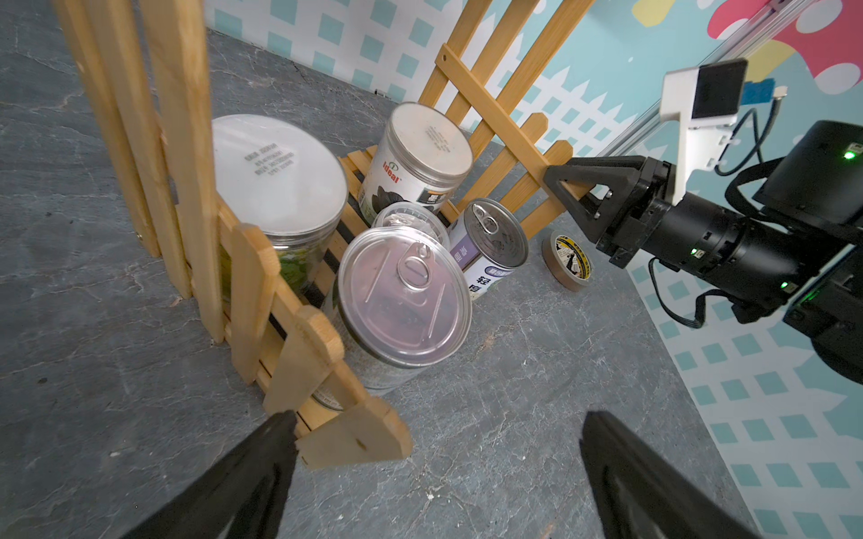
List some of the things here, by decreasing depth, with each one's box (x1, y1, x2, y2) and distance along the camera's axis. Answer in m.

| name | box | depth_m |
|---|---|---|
| brown tape roll | [542, 231, 593, 292] | 0.498 |
| purple and white can | [449, 198, 529, 300] | 0.274 |
| jar with white lid | [358, 102, 473, 225] | 0.253 |
| jar with white lid | [213, 115, 348, 294] | 0.169 |
| clear plastic can | [322, 226, 472, 396] | 0.153 |

